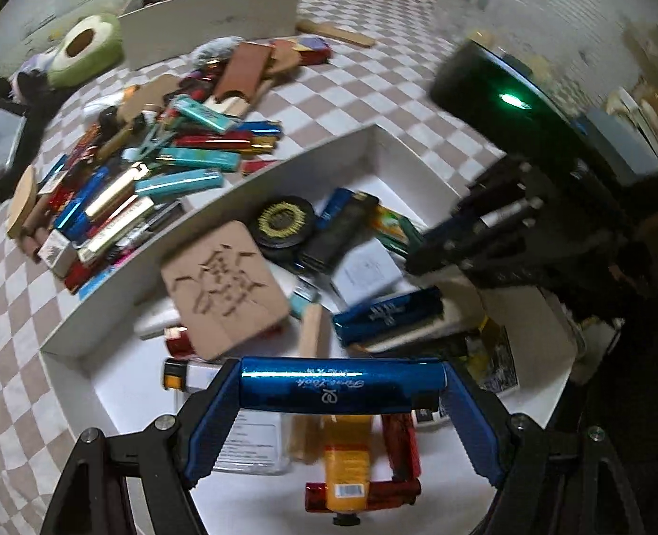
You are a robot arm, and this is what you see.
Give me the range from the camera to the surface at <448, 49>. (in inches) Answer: 18.2 in
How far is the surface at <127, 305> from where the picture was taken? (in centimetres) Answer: 16.6 cm
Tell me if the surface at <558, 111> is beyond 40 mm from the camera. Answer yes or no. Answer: yes
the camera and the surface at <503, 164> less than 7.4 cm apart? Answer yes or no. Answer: no
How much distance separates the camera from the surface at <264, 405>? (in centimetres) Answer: 10.0 cm
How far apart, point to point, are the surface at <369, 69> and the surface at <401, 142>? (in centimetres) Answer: 24.0 cm
